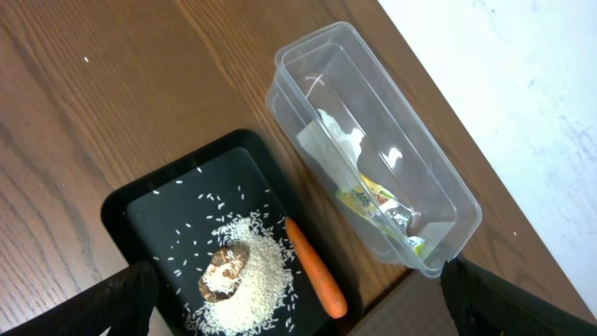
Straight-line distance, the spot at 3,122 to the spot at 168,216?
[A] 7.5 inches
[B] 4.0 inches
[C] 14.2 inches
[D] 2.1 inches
A
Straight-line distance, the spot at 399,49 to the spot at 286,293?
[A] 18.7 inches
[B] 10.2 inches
A
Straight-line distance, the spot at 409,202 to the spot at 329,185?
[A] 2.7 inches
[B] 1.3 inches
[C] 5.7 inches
C
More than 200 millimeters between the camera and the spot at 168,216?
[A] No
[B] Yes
B
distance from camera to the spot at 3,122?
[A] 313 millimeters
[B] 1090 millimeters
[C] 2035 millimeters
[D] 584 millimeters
A
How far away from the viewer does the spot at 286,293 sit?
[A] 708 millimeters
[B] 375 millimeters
B
